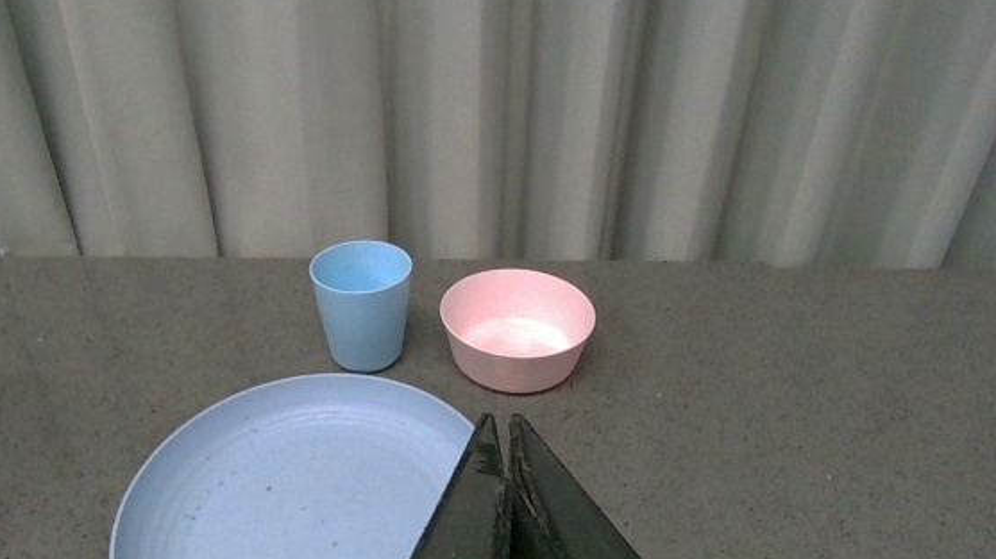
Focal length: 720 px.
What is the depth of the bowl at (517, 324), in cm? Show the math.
Physical span ≈ 11.4 cm
Opposite edges: (447, 330), (592, 330)
Apparent span = 592 − 447 = 145 px
Depth = focal length × physical span / apparent span = 720 × 11.4 / 145 = 56.6 cm
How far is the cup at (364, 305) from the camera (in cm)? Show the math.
Physical span ≈ 6.6 cm
Opposite edges: (317, 301), (406, 310)
Apparent span = √((406 − 317)² + (310 − 301)²) = 89 px
Depth = focal length × physical span / apparent span = 720 × 6.6 / 89 = 53.4 cm
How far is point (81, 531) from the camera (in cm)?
42.8
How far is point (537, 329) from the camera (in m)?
0.594
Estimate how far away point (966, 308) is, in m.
0.636
